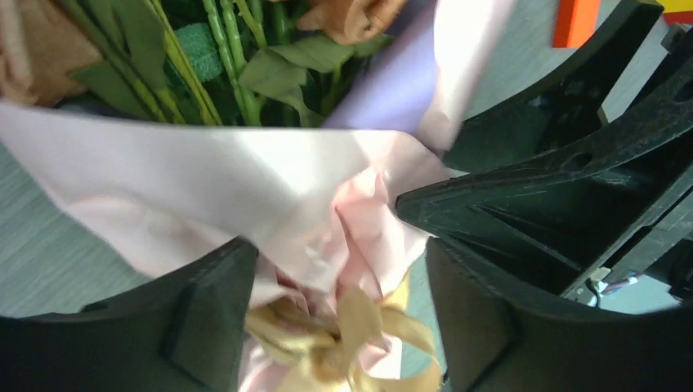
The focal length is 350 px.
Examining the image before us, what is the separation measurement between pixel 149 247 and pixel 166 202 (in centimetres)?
3.9

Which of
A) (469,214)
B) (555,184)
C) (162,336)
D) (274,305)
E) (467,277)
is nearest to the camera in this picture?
(162,336)

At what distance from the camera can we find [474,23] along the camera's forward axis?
5.24 inches

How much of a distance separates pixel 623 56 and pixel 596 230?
0.255ft

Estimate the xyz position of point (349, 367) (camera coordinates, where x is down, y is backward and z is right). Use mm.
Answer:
(79, -163, 1)

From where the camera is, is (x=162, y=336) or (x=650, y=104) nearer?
(x=162, y=336)

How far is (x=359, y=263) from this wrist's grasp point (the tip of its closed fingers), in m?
0.026

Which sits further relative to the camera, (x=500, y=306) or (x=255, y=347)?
(x=255, y=347)

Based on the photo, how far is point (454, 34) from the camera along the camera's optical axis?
13.3 cm

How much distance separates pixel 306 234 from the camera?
141 mm

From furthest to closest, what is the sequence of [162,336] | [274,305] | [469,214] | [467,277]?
[274,305]
[469,214]
[467,277]
[162,336]

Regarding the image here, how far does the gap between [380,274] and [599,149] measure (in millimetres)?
101

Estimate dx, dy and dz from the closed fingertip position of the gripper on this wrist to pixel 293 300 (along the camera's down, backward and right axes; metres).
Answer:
(0.031, -0.019, -0.022)

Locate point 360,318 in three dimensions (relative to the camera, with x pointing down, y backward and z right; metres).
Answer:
(0.055, -0.161, 0.007)

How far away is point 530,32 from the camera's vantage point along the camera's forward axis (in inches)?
9.71

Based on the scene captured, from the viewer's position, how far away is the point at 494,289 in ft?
0.282

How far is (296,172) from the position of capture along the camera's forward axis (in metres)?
0.124

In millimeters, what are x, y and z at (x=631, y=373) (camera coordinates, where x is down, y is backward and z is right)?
(24, -47, 38)

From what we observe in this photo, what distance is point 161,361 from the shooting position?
0.237 ft

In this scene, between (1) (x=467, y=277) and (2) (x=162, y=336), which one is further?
(1) (x=467, y=277)

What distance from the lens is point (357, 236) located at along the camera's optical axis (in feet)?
0.545

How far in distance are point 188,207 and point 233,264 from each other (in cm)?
2.5

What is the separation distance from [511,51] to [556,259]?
165mm

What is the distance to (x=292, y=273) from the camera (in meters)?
0.147

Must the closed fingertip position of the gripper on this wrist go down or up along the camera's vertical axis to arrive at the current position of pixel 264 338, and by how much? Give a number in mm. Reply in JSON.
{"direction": "down", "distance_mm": 49}

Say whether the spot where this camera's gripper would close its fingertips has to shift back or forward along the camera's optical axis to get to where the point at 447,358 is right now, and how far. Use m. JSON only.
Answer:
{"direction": "back", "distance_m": 0.032}
